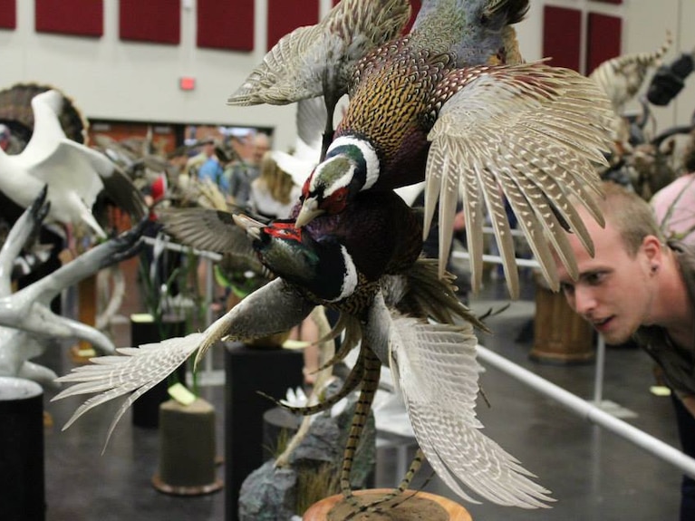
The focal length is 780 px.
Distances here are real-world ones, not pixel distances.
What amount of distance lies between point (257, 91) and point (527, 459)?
2.70m

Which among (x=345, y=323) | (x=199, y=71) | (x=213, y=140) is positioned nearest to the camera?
(x=345, y=323)

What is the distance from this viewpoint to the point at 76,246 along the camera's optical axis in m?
4.34

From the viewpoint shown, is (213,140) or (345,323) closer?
(345,323)

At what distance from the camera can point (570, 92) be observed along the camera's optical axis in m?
0.78

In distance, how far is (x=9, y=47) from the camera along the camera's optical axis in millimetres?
8003

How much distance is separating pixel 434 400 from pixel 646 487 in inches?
105

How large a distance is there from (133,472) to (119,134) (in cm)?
607

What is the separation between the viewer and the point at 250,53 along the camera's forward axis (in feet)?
29.0

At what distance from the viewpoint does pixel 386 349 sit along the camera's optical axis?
0.93m

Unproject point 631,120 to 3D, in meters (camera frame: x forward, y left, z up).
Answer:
(5.02, -1.84, 0.91)

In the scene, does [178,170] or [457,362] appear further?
[178,170]

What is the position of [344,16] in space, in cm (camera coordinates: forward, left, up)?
(100, 0, 31)

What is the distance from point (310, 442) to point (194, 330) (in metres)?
1.47

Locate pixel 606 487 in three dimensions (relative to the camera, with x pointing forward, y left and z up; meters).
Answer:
(3.14, -1.05, -0.92)

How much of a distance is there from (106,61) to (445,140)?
8.36m

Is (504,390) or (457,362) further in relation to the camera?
(504,390)

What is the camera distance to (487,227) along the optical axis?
543 cm

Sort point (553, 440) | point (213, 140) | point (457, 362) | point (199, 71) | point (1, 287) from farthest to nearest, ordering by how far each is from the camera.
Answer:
1. point (199, 71)
2. point (213, 140)
3. point (553, 440)
4. point (1, 287)
5. point (457, 362)

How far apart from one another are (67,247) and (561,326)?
317 centimetres

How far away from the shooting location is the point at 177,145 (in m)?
8.86

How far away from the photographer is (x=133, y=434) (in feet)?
12.4

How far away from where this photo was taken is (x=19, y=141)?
367 cm
